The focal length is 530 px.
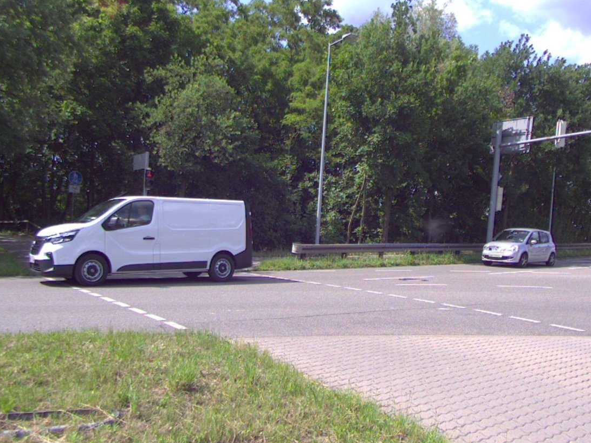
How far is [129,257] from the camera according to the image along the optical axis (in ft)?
38.0

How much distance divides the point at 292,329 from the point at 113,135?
19.2 metres

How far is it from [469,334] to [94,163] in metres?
26.2

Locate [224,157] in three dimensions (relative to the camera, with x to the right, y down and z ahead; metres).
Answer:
(-2.76, -2.37, 20.79)

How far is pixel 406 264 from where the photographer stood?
774 inches

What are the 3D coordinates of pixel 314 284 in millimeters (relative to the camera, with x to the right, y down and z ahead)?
(426, 1359, 12026)

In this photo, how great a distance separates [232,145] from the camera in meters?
19.4

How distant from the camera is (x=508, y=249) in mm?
21958

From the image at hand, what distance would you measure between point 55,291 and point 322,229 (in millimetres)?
18420

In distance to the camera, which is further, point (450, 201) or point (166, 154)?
point (450, 201)

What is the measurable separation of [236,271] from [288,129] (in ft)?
76.4

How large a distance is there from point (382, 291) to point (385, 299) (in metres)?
1.16

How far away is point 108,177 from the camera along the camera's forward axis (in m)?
23.8

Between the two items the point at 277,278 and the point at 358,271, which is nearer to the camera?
the point at 277,278

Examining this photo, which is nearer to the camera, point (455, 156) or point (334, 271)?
point (334, 271)

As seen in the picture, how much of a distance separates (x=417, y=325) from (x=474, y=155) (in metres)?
28.0

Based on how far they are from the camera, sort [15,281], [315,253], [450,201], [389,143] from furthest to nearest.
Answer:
[450,201]
[389,143]
[315,253]
[15,281]

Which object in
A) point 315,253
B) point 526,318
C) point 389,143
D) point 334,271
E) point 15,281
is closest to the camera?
point 526,318

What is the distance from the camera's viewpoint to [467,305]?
9636 millimetres

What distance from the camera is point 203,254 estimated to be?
1261cm

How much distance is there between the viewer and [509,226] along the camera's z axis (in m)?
35.7

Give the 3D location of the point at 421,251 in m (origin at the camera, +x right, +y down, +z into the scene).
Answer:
(5.23, 1.22, 22.32)

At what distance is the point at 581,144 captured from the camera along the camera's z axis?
30.5m
